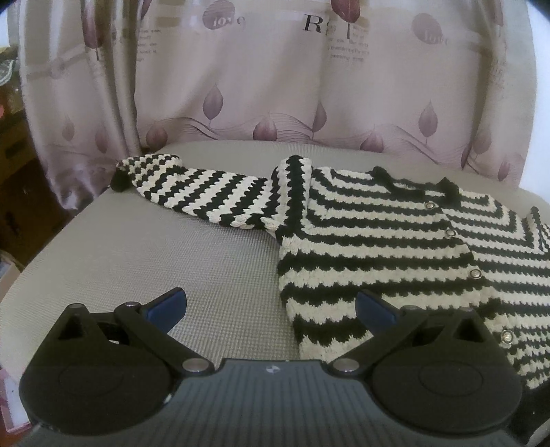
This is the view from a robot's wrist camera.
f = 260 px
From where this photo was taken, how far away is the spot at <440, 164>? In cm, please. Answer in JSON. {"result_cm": 55.4}
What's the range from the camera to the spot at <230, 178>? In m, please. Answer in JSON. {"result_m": 0.413}
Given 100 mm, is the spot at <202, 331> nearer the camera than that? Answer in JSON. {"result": false}
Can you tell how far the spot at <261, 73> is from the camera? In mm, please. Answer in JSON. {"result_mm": 505}
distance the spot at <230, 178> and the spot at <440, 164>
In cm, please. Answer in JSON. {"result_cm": 53.5}
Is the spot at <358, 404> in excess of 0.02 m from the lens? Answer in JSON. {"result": true}
